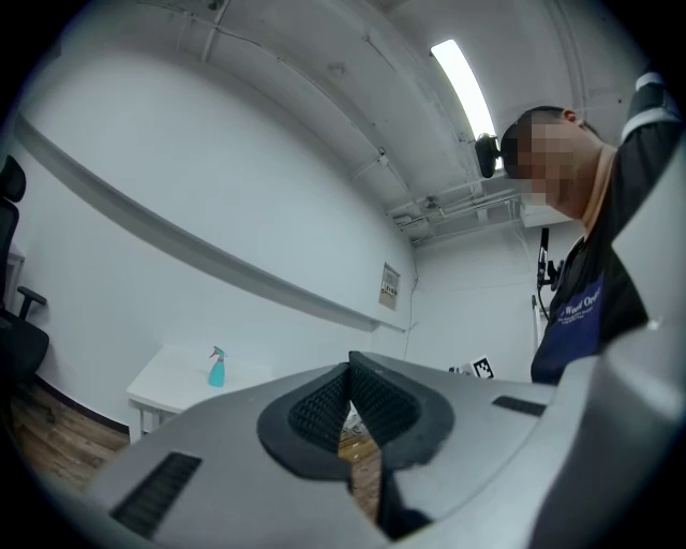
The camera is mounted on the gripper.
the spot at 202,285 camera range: 83.6 cm
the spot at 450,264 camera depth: 227.5 cm
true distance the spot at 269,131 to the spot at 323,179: 68.4 cm
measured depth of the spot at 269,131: 109.1 cm
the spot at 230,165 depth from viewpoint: 87.1 cm
